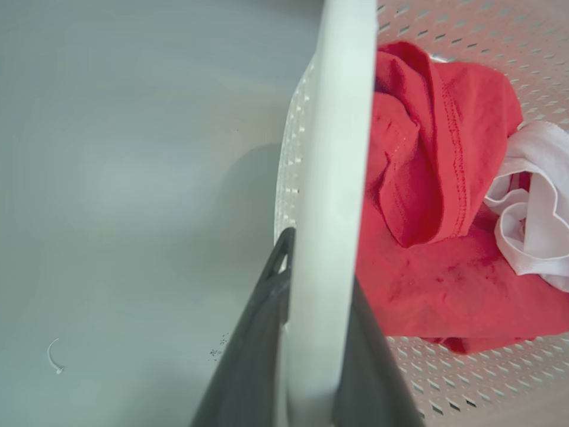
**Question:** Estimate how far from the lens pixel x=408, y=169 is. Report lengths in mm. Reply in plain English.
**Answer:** Around 154 millimetres.

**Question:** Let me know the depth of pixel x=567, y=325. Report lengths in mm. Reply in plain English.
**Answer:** About 167 millimetres from the camera.

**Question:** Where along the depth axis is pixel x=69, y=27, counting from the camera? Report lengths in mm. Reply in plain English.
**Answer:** The depth is 177 millimetres.

